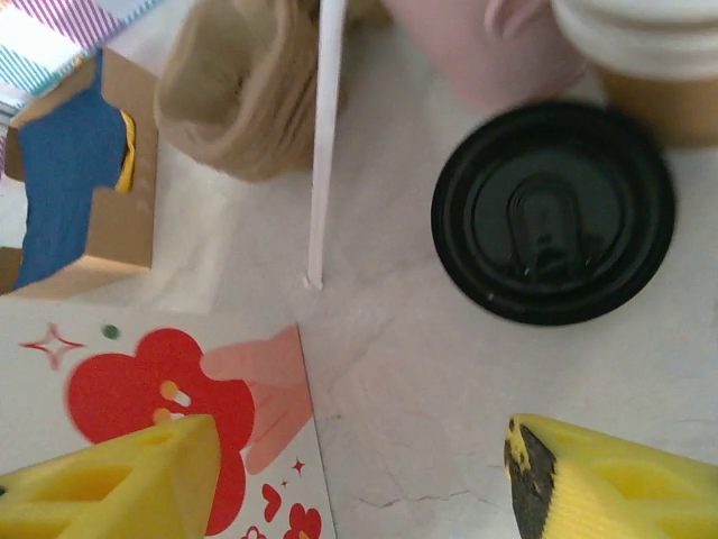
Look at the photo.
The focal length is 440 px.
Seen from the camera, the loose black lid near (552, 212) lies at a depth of 188 mm.
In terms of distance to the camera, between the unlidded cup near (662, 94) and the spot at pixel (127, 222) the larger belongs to the spot at pixel (127, 222).
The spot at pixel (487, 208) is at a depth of 200 mm.
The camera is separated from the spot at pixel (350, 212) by 284 mm.
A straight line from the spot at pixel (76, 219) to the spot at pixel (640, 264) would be 457 mm long.
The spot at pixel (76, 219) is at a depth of 422 mm.
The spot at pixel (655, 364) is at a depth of 181 mm.
